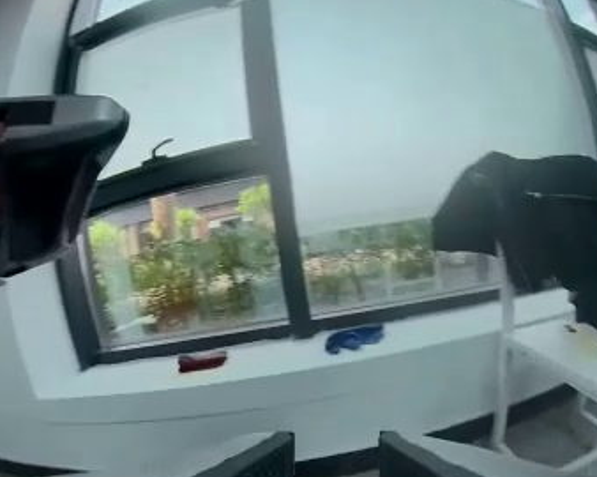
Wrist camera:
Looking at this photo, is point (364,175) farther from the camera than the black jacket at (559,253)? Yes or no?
Yes.
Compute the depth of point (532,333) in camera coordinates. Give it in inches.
18.5 in.
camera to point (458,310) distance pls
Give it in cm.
91.6 cm.
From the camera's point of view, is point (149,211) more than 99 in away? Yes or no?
No.
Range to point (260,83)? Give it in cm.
98.8 cm.
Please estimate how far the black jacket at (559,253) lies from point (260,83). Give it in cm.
108.4 cm.
